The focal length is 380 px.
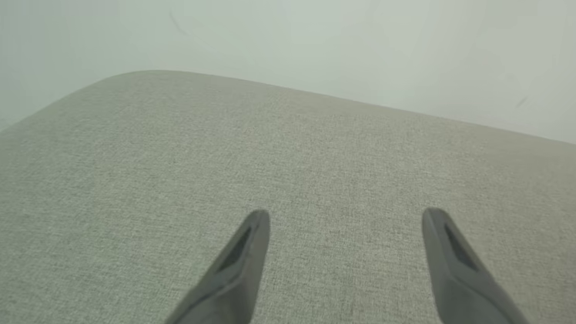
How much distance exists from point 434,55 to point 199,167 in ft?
1.491

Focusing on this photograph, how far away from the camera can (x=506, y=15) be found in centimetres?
54.4

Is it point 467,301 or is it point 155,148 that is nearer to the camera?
point 467,301

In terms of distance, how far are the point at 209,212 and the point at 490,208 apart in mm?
211

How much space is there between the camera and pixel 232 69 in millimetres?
668

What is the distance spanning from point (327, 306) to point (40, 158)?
0.254 metres

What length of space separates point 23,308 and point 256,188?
148mm

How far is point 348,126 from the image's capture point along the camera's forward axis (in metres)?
0.381

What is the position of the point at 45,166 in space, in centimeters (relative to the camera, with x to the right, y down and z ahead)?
(-18.0, 0.4, 30.2)

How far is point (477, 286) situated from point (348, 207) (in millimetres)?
192

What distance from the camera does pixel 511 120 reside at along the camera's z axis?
0.605 m

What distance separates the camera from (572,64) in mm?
549

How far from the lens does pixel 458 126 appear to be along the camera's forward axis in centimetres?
42.4

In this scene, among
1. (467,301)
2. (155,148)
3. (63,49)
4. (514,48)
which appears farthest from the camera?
(63,49)

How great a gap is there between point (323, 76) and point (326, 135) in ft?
1.013

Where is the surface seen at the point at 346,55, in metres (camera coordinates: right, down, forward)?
(0.097, -0.171, 0.621)

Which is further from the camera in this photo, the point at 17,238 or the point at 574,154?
the point at 574,154

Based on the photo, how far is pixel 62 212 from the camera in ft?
0.838

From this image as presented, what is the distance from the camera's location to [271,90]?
47.0cm

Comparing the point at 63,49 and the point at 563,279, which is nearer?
the point at 563,279

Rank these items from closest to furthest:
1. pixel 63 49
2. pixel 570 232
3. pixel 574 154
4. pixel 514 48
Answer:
pixel 570 232
pixel 574 154
pixel 514 48
pixel 63 49

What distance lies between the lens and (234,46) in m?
0.652

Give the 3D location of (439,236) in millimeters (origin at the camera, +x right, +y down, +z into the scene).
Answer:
(37, 18, 87)
